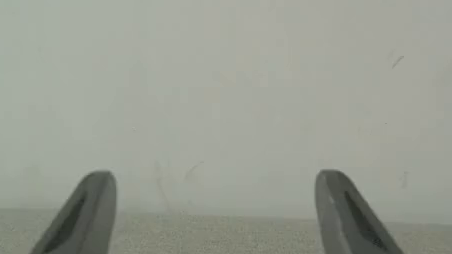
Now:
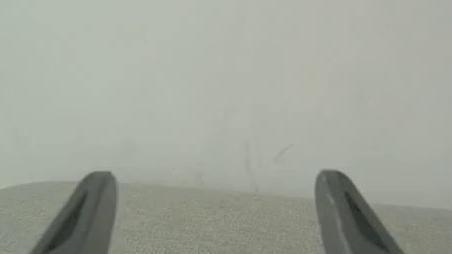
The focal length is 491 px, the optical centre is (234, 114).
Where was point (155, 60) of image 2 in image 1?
[57, 79]
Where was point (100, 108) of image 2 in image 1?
[1, 130]
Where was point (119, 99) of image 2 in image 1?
[20, 120]
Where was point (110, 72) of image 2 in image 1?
[9, 92]
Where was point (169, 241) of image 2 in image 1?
out of view
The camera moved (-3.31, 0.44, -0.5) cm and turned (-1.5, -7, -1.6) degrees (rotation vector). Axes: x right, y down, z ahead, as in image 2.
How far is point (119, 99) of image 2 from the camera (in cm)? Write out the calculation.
Same point in image 1: (20, 120)
Lens distortion: small
Without the rotation = (20, 120) rotated by (1.5, 7, 1.6) degrees = (88, 102)
Disparity in x = 88 - 119 = -31 px
Pixels from centre = 88 - 234 = -146 px
Depth = (focal length * move right - pixels from centre * move ahead) / disparity = (491 * (-3.31) - (-146) * (-0.5)) / (-31) = (-1625.21 - 73) / (-31) = -1698.21 / (-31) = 54.8 cm
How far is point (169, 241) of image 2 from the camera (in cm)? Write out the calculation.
Same point in image 1: out of view, so can't triangulate
Depth by eye ~ 36.9 cm
